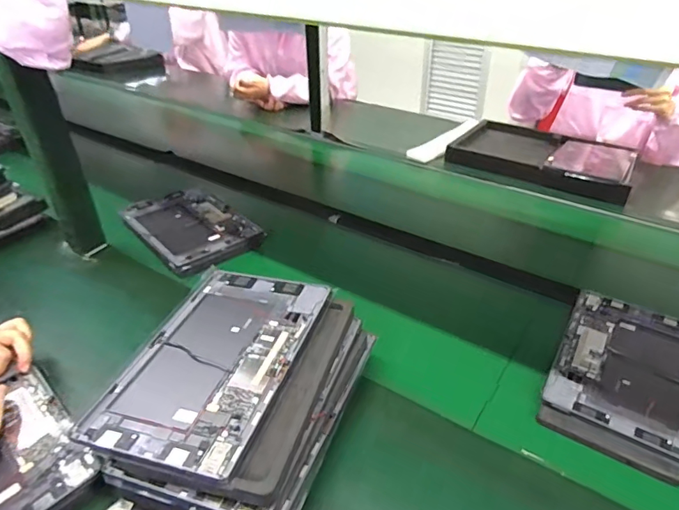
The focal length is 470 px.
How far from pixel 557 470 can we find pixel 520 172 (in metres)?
0.72

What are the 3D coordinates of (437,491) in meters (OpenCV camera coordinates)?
(0.105, 0.252, 0.486)

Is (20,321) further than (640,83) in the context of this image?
No

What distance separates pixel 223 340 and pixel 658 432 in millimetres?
491

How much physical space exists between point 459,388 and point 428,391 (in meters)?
0.04

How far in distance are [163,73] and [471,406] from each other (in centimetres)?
245.4

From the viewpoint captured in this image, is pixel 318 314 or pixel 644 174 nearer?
pixel 318 314

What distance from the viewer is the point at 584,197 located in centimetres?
100.6

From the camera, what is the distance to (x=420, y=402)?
54.1 cm

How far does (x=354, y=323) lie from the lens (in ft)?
1.82

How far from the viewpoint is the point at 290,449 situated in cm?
40.8

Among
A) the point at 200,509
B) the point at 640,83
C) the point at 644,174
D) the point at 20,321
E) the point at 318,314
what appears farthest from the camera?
the point at 644,174

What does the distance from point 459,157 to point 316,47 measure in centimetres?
45.0

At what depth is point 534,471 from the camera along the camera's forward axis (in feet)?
1.60

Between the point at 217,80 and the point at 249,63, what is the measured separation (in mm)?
1005

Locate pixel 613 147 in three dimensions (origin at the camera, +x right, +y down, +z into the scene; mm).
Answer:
(725, -284, 1188)

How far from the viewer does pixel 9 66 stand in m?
0.67

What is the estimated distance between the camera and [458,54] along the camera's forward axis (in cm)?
266.8

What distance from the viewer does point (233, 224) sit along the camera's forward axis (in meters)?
0.88

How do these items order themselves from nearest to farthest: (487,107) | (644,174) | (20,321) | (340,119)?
(20,321)
(644,174)
(340,119)
(487,107)

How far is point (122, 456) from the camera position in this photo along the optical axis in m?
0.43

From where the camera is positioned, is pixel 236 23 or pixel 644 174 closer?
pixel 644 174

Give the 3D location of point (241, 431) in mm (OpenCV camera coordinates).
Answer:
(-87, 158, 421)
